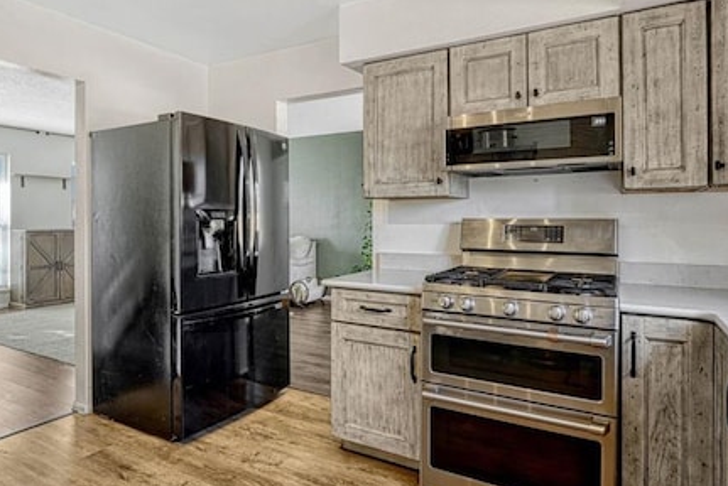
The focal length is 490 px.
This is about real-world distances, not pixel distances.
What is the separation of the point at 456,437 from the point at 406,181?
1330 mm

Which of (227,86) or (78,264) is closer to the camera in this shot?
(78,264)

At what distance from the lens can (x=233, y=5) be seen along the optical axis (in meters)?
2.86

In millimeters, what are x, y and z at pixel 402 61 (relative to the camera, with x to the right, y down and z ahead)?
(220, -1027, 2693)

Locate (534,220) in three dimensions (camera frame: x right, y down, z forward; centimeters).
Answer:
(91, -13, 259)

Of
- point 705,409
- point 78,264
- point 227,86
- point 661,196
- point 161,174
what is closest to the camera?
point 705,409

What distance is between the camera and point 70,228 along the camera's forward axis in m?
7.39

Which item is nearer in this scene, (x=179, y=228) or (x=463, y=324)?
(x=463, y=324)

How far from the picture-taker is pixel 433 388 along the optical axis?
2.26 metres

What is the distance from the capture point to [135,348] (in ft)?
9.64

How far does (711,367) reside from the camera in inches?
69.3

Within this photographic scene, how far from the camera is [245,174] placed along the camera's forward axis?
3.12 metres

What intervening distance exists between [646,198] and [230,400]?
8.62 ft

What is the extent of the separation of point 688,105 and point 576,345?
3.73 ft

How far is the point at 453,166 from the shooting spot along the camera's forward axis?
2446 mm

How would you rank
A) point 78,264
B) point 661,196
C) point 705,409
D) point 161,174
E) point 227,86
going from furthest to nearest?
point 227,86 → point 78,264 → point 161,174 → point 661,196 → point 705,409

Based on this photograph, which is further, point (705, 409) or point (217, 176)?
point (217, 176)

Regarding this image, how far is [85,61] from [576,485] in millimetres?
3602

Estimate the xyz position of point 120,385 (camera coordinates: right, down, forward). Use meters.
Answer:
(-1.49, 0.87, 3.05)

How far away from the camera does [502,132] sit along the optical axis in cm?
234

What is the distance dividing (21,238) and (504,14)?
7162 millimetres

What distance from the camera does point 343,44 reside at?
2.83 m

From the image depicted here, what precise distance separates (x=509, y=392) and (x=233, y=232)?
1.87 meters
